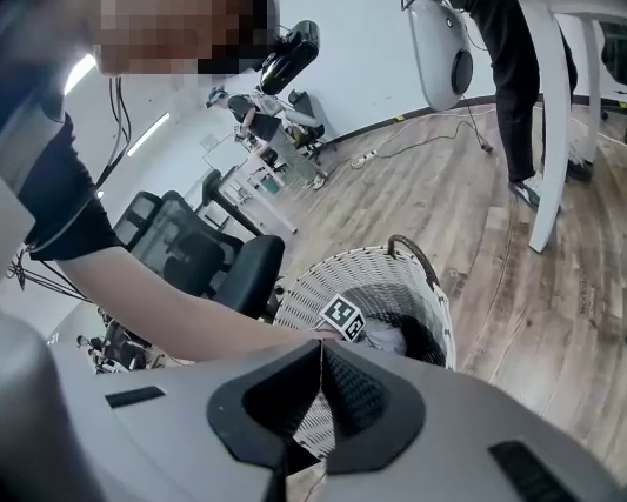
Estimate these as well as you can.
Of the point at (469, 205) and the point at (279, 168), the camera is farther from the point at (279, 168).
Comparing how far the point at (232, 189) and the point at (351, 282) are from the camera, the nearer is the point at (351, 282).
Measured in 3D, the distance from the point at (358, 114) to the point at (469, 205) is 2.22 m.
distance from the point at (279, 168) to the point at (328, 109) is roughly 2.34 m
